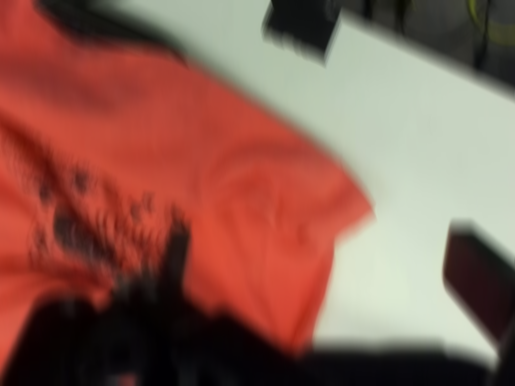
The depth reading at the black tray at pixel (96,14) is 29.0 cm.
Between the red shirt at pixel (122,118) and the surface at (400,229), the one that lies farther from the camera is the surface at (400,229).
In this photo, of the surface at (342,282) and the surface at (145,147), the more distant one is the surface at (342,282).
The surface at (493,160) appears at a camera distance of 35.8 cm.
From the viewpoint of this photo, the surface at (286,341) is 33.8 cm away.
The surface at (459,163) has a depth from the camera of 35.5 cm.
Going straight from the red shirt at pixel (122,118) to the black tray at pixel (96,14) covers 7.0 cm.
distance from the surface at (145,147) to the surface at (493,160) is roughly 25.3 cm
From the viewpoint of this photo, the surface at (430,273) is 36.5 cm away.
